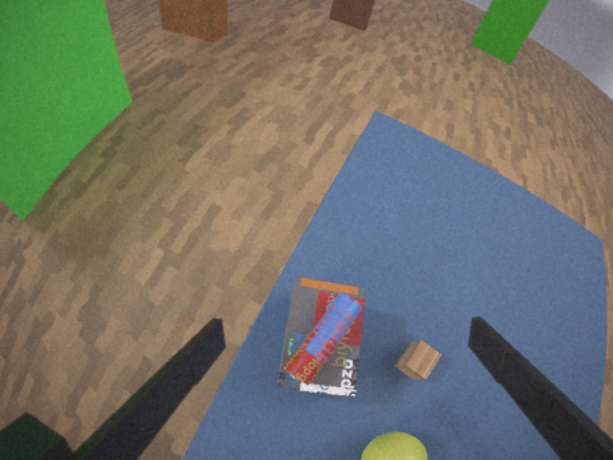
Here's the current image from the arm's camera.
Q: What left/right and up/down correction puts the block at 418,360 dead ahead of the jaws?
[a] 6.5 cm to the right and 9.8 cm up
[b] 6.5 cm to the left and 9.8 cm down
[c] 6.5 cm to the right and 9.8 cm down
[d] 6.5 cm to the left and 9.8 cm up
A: [c] 6.5 cm to the right and 9.8 cm down
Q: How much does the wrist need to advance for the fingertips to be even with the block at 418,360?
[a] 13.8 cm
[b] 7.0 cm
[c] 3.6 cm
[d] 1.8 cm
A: [a] 13.8 cm
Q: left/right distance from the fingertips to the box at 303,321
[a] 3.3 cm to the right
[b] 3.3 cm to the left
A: [b] 3.3 cm to the left
